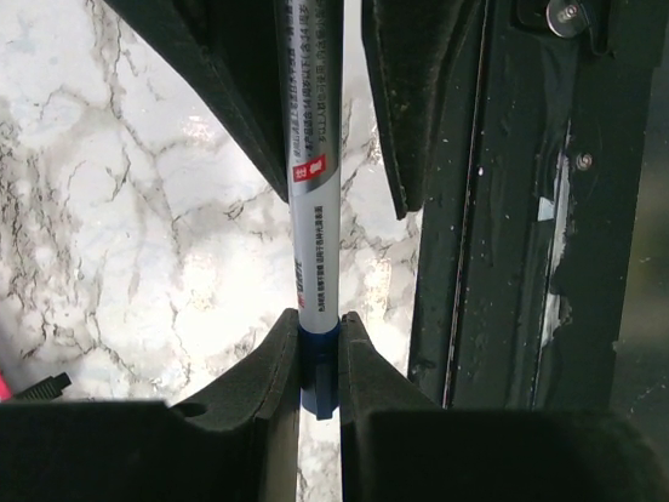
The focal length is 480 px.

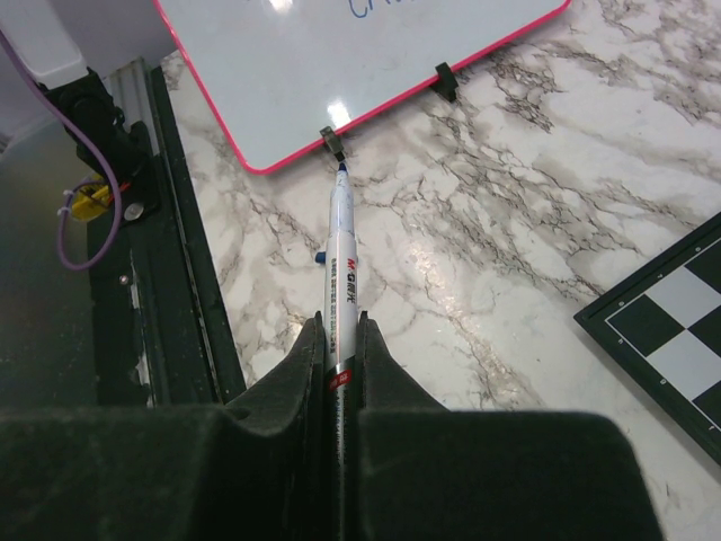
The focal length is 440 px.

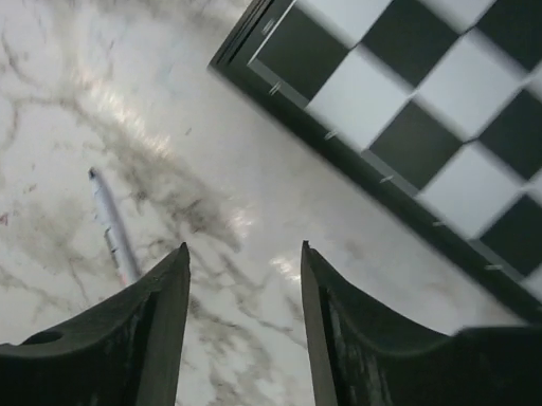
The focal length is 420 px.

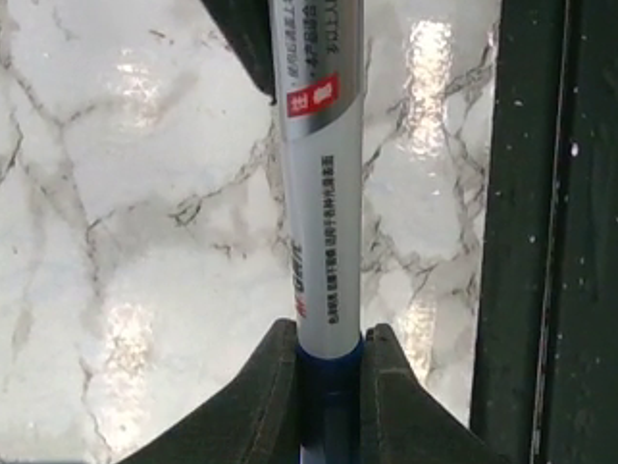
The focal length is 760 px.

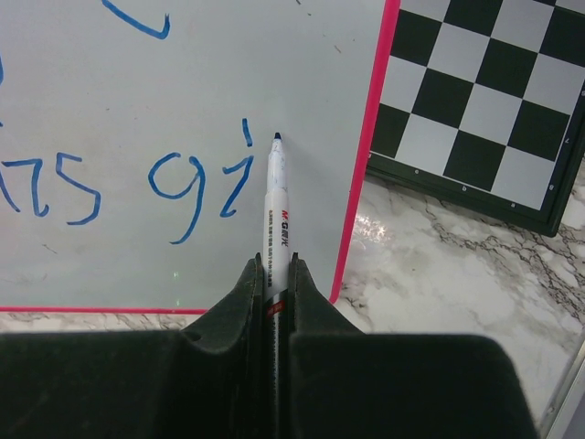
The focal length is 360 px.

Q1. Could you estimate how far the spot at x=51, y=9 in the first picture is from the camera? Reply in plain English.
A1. The depth is 27.6 centimetres.

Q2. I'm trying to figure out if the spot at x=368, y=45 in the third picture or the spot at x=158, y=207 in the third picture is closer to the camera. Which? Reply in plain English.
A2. Looks like the spot at x=368, y=45 in the third picture.

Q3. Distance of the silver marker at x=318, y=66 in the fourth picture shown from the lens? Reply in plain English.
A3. The depth is 8.3 centimetres.

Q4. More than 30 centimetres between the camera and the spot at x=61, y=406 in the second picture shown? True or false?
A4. true

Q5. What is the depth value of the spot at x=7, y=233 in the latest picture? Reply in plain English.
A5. It's roughly 21.0 centimetres from the lens.

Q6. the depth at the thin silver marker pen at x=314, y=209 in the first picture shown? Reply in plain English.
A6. 9.1 centimetres or so.

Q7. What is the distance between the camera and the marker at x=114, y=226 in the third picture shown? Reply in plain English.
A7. About 25.4 centimetres from the camera.

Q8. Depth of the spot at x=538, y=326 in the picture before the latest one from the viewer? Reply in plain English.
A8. That's 32.1 centimetres.

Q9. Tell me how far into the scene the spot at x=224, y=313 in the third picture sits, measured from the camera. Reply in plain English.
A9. About 25.9 centimetres from the camera.

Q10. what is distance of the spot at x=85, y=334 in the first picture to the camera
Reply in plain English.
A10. It's about 29.5 centimetres away.

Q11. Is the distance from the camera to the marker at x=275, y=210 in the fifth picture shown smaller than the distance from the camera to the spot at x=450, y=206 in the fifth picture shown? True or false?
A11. true

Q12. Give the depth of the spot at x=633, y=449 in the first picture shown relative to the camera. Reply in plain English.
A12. Maybe 3.1 centimetres.

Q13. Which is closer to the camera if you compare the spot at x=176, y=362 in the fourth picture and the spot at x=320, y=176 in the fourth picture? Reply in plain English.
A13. Closer: the spot at x=320, y=176 in the fourth picture

